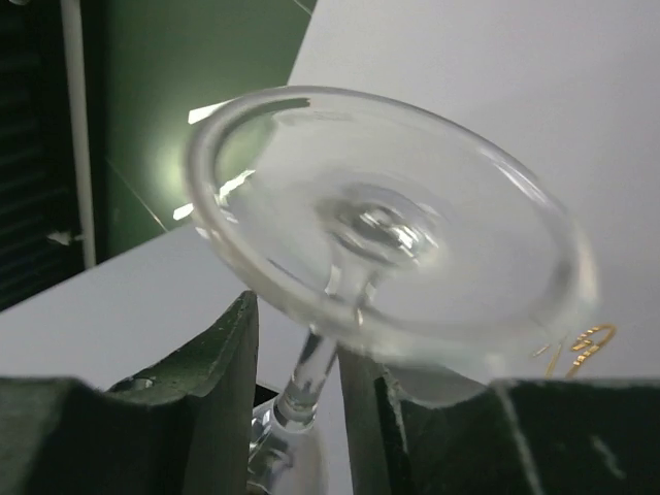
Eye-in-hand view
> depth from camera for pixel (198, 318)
It's 866 mm away.
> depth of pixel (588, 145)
About 589 mm.
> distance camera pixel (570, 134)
Depth: 597 mm.
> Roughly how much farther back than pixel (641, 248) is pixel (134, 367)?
171 mm farther.
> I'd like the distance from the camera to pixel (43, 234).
Around 2303 mm.
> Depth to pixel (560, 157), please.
Roughly 616 mm.
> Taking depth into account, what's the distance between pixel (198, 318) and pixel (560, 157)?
Straight line: 674 mm.
